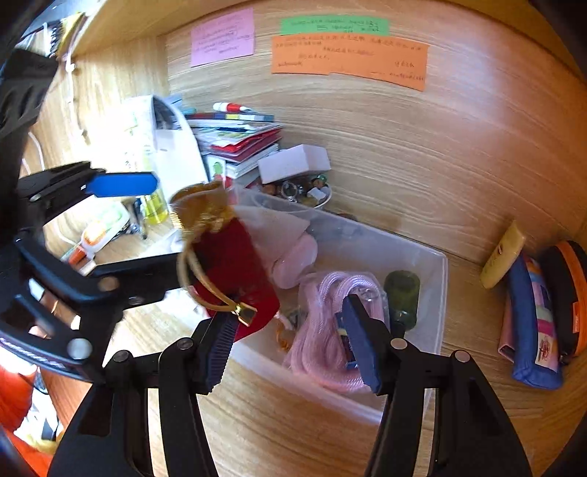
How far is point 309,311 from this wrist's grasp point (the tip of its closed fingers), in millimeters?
61

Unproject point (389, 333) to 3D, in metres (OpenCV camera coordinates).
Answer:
(0.040, 0.036, 0.080)

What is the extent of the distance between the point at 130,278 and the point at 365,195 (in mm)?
307

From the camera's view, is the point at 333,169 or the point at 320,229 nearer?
the point at 320,229

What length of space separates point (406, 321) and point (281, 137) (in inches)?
11.37

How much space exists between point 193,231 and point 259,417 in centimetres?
16.2

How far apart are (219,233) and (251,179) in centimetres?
21.3

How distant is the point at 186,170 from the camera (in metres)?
0.27

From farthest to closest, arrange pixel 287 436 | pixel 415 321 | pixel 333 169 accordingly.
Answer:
pixel 333 169 > pixel 415 321 > pixel 287 436

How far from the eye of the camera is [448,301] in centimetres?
22.4

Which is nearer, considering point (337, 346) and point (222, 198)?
point (222, 198)

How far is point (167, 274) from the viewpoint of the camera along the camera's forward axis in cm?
8.2

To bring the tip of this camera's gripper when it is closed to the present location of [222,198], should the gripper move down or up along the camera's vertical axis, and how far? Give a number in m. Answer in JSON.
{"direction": "up", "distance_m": 0.057}

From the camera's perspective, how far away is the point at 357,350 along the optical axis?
0.09m

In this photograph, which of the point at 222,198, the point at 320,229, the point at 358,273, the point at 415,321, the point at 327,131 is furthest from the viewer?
the point at 327,131

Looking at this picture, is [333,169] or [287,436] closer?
[287,436]

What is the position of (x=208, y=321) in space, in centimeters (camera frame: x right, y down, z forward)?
(-3.5, 3.3, 8.8)

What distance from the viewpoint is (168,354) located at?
0.214 feet

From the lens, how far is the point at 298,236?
0.686 feet

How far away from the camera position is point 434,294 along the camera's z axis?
16.8 centimetres

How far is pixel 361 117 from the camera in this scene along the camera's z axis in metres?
0.25

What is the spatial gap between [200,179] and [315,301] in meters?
0.21

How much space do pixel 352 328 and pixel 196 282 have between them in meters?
0.07

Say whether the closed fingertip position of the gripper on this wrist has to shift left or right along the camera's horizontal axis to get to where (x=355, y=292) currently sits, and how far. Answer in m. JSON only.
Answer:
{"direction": "right", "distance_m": 0.059}

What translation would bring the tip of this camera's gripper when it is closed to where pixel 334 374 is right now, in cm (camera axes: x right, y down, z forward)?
(2.9, 5.4, 0.7)

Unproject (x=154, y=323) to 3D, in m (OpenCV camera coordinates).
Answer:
(-0.153, 0.089, 0.211)

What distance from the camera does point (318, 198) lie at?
280 millimetres
